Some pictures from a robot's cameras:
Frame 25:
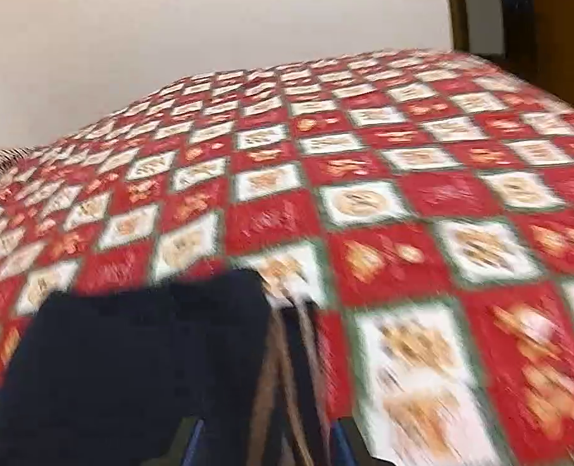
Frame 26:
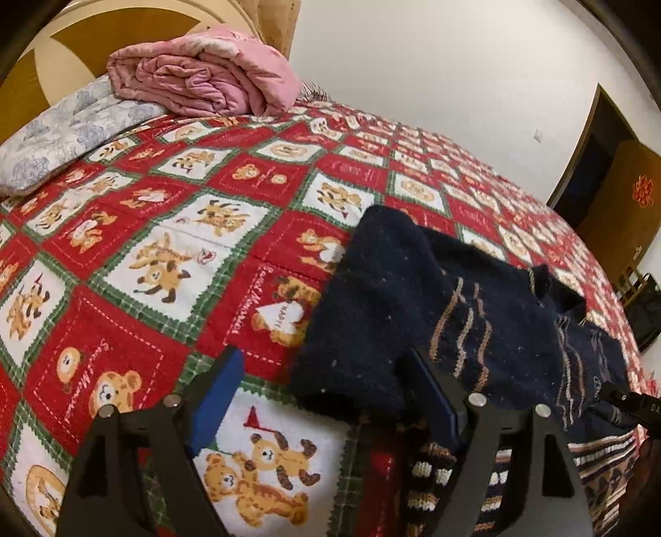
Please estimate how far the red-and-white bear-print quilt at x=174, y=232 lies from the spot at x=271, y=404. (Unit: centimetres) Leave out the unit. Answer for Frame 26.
14.6

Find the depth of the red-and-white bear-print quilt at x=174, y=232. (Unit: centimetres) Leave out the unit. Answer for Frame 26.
16.9

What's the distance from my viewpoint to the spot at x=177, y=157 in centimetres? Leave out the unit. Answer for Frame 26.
25.9

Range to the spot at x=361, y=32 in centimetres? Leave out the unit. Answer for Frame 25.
184.5

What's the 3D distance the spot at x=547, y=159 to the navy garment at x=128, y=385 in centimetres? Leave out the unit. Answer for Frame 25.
54.7

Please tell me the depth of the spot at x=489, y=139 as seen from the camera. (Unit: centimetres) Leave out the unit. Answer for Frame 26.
142.2

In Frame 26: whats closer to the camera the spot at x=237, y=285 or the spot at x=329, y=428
spot at x=329, y=428

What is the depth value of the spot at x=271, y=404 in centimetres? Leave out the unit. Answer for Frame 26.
10.7

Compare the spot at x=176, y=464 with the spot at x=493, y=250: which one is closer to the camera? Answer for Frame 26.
spot at x=176, y=464

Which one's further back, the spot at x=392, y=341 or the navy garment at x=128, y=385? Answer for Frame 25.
spot at x=392, y=341

